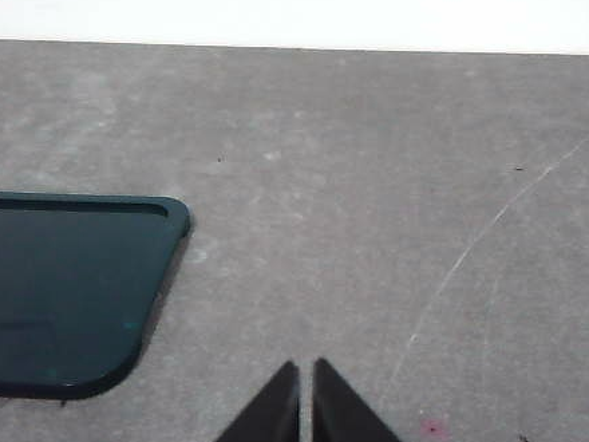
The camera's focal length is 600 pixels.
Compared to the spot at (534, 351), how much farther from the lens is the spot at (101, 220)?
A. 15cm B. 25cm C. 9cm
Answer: C
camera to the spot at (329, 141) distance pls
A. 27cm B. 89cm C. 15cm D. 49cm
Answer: D
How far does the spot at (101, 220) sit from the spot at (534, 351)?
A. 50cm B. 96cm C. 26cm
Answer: C
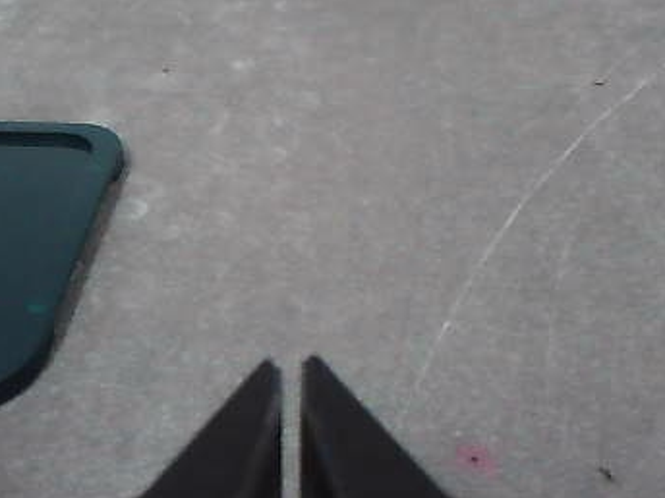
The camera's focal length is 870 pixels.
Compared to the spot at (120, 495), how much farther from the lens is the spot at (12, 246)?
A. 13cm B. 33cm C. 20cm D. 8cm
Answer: D
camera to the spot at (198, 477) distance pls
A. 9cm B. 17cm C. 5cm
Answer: A
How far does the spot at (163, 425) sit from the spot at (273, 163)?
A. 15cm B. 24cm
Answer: A
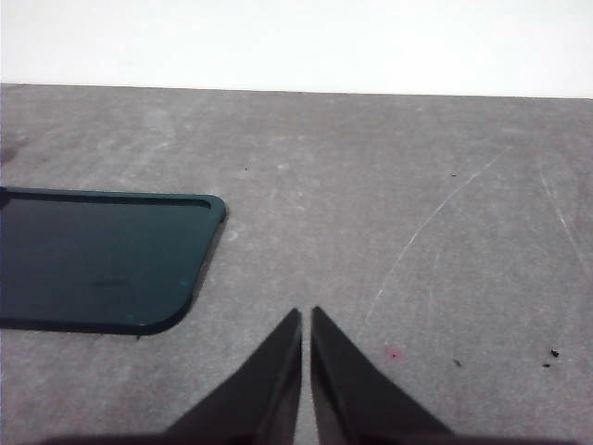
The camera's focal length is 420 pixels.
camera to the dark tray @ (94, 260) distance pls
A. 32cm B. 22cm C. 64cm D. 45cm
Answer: A
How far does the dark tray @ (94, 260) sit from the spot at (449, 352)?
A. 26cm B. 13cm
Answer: A
